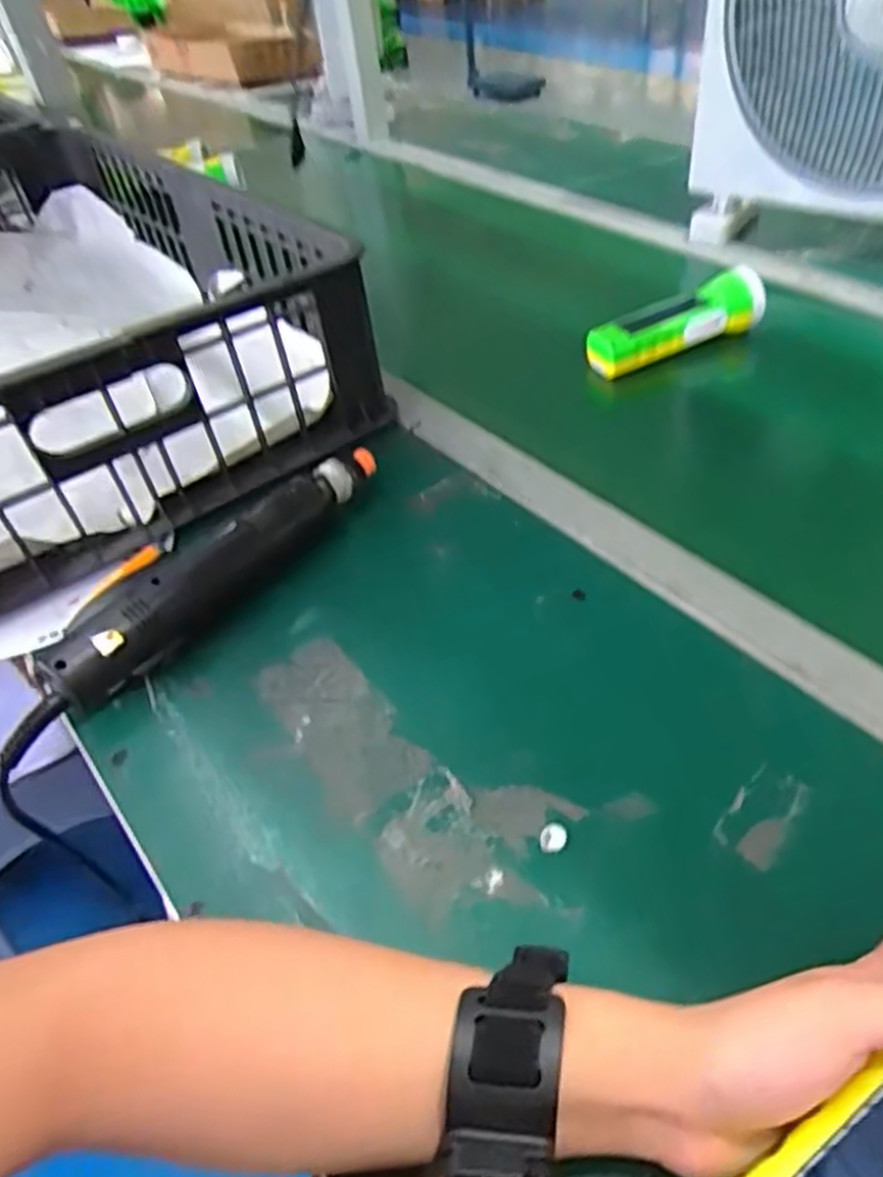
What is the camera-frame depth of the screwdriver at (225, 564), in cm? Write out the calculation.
Opposite edges: (44, 690), (371, 453)
Real size across the view: about 25.2 cm
Size in pixels = sqrt((371 - 44)^2 + (690 - 453)^2) = 404 px
Focal length: about 760 px
Depth = focal length * real size / size in pixels = 760 * 25.2 / 404 = 47.4 cm
